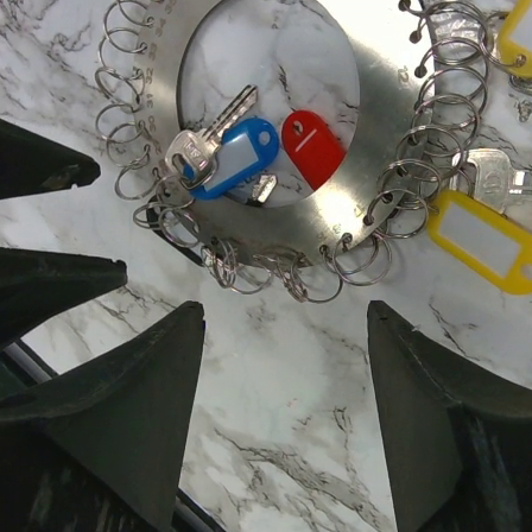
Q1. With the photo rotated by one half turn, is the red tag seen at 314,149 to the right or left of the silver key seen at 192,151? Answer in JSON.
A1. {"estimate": "left"}

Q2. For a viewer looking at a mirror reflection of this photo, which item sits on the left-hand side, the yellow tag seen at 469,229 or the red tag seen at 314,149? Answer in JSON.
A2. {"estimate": "the yellow tag"}

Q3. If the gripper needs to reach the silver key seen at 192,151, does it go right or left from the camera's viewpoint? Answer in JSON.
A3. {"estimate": "left"}

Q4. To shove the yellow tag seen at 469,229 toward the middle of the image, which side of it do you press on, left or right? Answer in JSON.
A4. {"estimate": "right"}

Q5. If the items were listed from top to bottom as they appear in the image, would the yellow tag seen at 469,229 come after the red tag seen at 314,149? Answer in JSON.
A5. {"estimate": "yes"}

